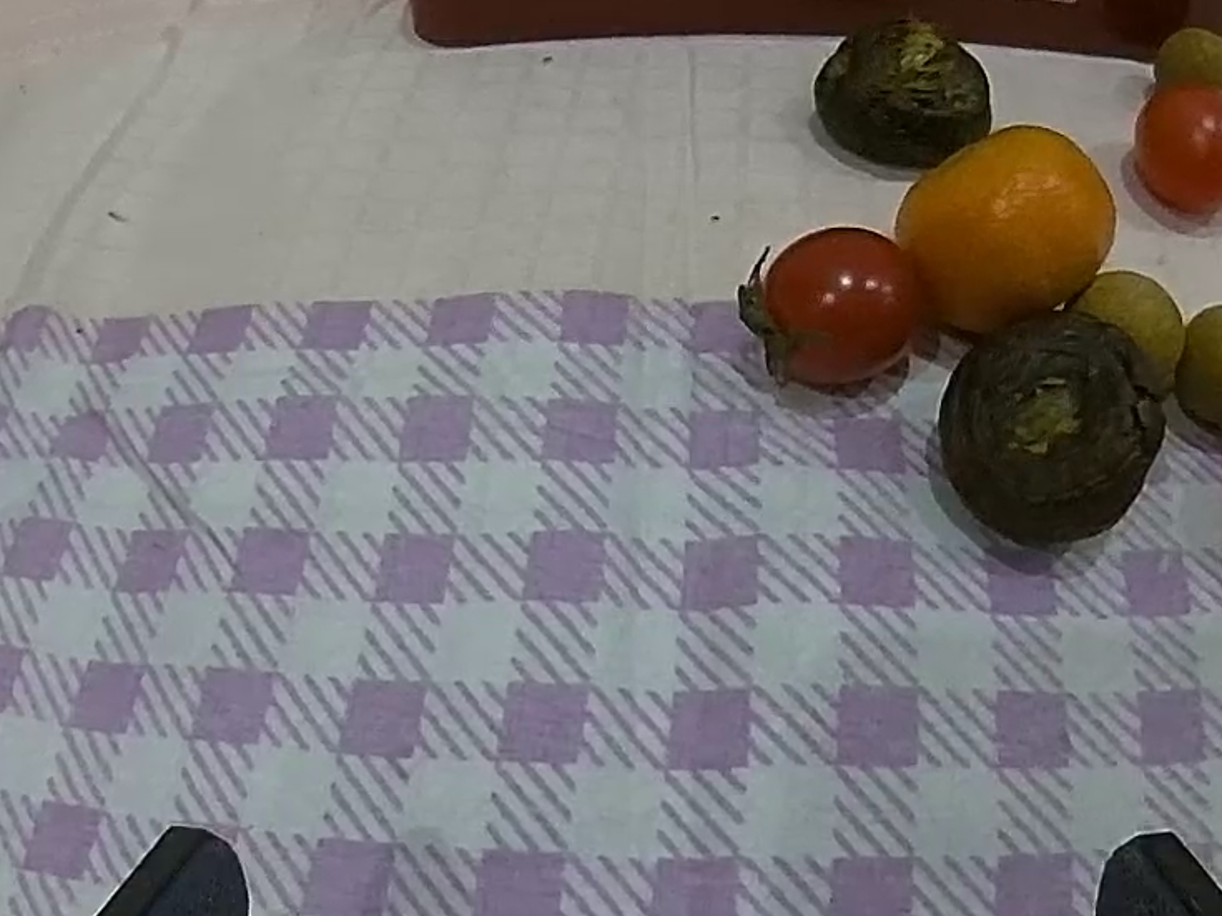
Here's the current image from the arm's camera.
Tell me the width of the tomato near (835, 310) in the real world.

About 3.0 centimeters.

Checking: how far is the dark wrinkled fruit near (1048, 408) from my camera right now?

Estimated at 15.6 centimeters.

